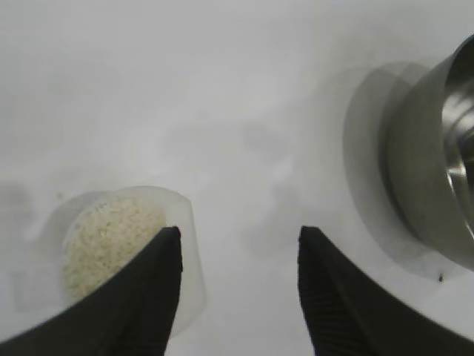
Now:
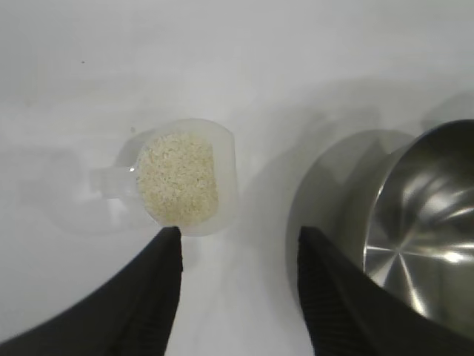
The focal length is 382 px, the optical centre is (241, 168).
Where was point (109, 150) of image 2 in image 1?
[29, 226]
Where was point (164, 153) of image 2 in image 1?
[101, 230]
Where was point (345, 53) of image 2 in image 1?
[301, 86]
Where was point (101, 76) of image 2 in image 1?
[15, 133]
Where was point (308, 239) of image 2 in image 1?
on the gripper
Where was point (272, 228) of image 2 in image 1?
[240, 294]
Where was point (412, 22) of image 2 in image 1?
[364, 51]
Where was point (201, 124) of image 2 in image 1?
[147, 180]
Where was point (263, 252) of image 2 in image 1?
[233, 325]
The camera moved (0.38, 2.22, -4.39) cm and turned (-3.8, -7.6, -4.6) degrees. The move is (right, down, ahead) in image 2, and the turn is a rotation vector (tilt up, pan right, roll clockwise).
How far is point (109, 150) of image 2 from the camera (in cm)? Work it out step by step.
Match in image 1: (29, 226)
Lens distortion: small
Without the rotation = (29, 226) rotated by (3.8, 7.6, 4.6) degrees = (89, 184)
Parallax in y = 184 - 150 = 34 px
Pixels from centre = 184 - 168 = 16 px
Depth = (focal length * move down - pixels from centre * move ahead) / parallax = (382 * 2.22 - 16 * (-4.39)) / 34 = (848.04 - (-70.24)) / 34 = 918.28 / 34 = 27.0 cm
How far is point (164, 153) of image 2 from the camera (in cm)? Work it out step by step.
Match in image 1: (101, 230)
Lens distortion: small
Without the rotation = (101, 230) rotated by (3.8, 7.6, 4.6) degrees = (154, 193)
Parallax in y = 193 - 153 = 40 px
Pixels from centre = 193 - 168 = 25 px
Depth = (focal length * move down - pixels from centre * move ahead) / parallax = (382 * 2.22 - 25 * (-4.39)) / 40 = (848.04 - (-109.75)) / 40 = 957.79 / 40 = 23.9 cm
